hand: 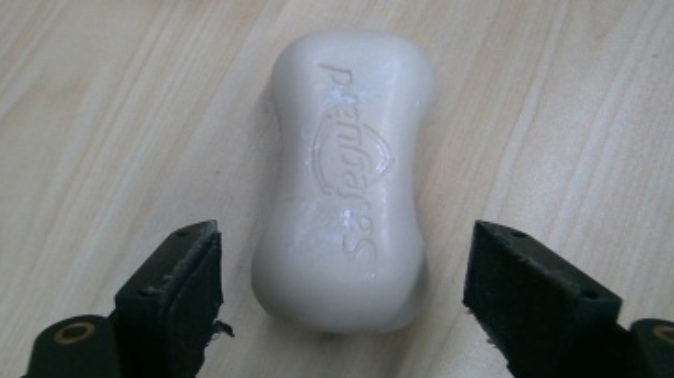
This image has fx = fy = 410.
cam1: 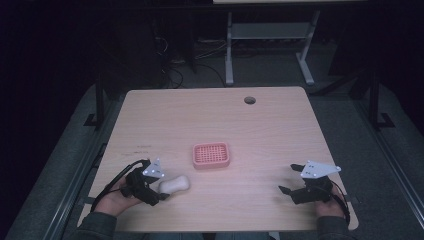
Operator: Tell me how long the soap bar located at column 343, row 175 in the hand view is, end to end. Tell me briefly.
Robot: around 8.9cm
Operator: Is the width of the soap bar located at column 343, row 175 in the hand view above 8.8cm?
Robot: no
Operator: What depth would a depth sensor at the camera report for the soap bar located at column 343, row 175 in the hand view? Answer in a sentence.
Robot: It's 11.0cm away.
